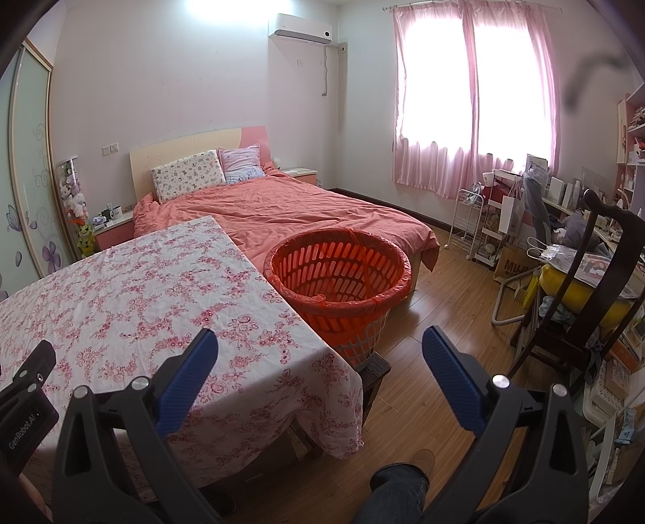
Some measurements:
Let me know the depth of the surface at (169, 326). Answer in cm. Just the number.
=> 29.3
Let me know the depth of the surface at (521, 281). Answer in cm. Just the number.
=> 138.9
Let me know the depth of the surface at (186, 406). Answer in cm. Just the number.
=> 7.1
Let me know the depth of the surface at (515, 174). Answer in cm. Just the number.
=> 137.4
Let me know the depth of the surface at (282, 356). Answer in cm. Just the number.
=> 26.5
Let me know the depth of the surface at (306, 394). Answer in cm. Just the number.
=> 29.6
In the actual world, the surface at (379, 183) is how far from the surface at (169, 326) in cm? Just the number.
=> 297.9
